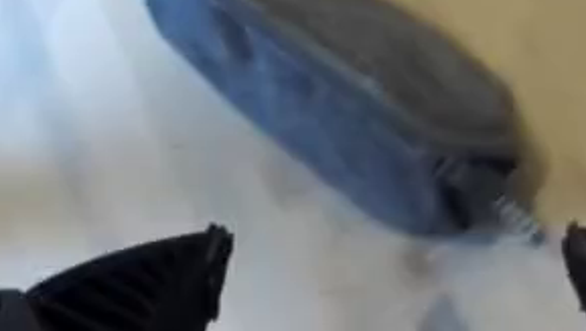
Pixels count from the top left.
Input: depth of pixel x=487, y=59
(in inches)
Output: ~13.9 inches.
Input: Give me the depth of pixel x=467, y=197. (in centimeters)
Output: ~28.9 centimeters.
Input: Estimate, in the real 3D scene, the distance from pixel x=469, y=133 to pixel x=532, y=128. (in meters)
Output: ~0.069 meters.
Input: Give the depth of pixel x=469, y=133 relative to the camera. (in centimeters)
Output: ~28.2 centimeters.
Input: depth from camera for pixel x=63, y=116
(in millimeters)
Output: ~480 millimeters.
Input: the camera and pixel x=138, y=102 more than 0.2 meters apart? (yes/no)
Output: Yes.
